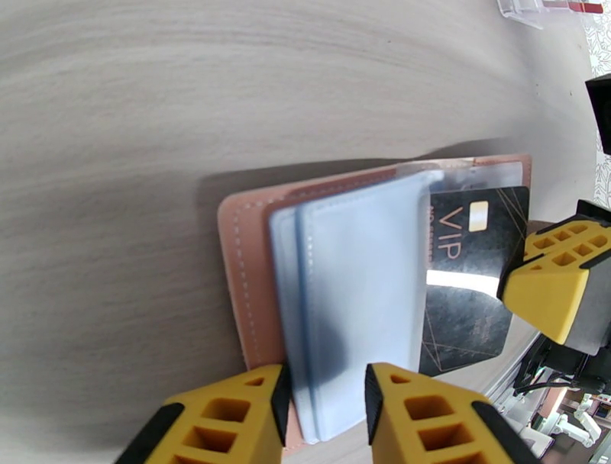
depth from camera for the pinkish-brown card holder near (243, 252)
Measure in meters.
Maybe 0.076 m.
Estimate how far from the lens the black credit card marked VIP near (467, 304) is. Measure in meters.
I'd say 0.115 m.
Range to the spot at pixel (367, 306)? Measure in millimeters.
It's roughly 93 mm from the lens.
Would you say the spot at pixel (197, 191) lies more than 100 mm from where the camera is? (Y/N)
N.
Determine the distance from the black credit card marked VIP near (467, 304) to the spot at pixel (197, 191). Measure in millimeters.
Best guess: 106 mm.
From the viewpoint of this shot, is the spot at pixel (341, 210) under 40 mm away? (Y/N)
N.
